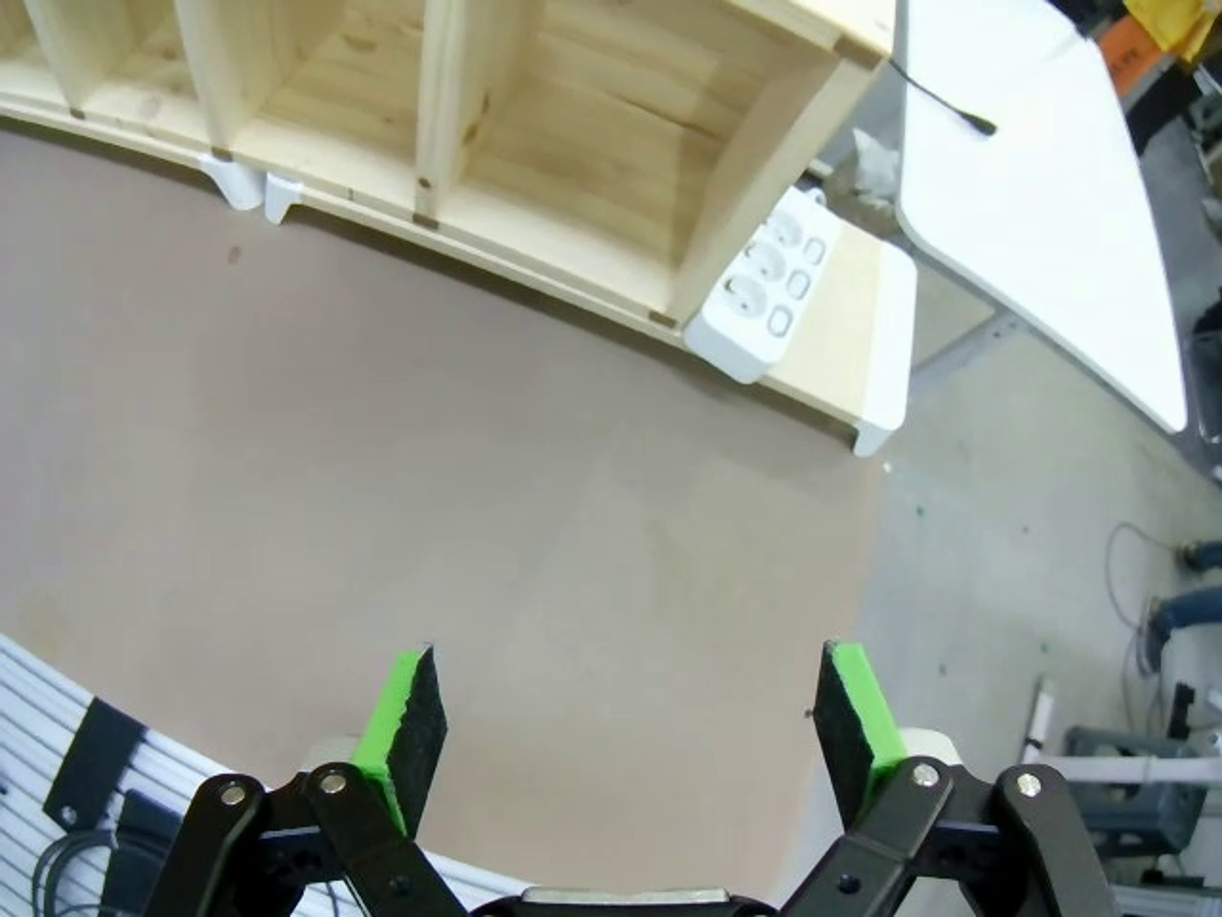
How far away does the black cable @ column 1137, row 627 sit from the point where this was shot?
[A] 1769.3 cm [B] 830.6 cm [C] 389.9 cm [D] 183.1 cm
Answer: [D]
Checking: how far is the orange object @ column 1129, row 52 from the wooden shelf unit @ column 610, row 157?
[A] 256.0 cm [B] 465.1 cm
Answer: [A]
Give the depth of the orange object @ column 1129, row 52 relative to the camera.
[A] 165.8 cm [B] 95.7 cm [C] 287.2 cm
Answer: [A]
